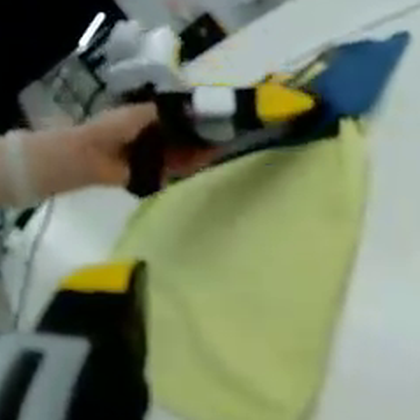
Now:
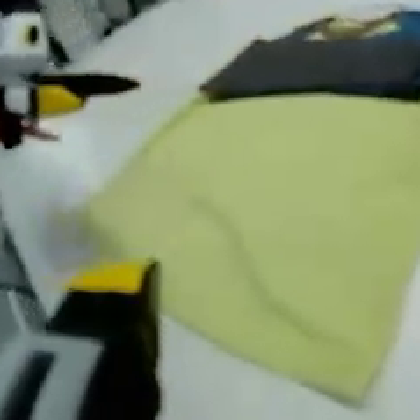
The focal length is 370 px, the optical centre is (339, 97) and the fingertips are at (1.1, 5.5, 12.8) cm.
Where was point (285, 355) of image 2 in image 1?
[225, 415]
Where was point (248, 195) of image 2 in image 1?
[194, 268]
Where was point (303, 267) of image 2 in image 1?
[239, 327]
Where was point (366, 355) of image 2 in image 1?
[293, 408]
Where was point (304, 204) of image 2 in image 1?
[239, 265]
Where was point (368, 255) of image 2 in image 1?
[293, 304]
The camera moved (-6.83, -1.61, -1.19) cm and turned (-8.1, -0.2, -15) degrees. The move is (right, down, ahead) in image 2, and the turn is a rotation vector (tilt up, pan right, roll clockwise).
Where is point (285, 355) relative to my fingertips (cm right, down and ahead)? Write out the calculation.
Match in image 1: (225, 415)
Lens distortion: too large to triangulate
Depth: about 16.4 cm
Right of the camera: about -2.9 cm
Down from the camera: about 14.0 cm
Offset = (right, down, depth) - fingertips = (-2.9, 14.0, 16.4) - (1.1, 5.5, 12.8) = (-4.0, 8.5, 3.6) cm
Would the fingertips close on that exact spot? no
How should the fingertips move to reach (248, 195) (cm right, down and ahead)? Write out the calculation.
Match in image 1: (194, 268)
Lens distortion: too large to triangulate
Depth: about 28.9 cm
Right of the camera: about -7.4 cm
Down from the camera: about 8.1 cm
Offset = (right, down, depth) - fingertips = (-7.4, 8.1, 28.9) - (1.1, 5.5, 12.8) = (-8.5, 2.6, 16.1) cm
Would the fingertips close on that exact spot? no
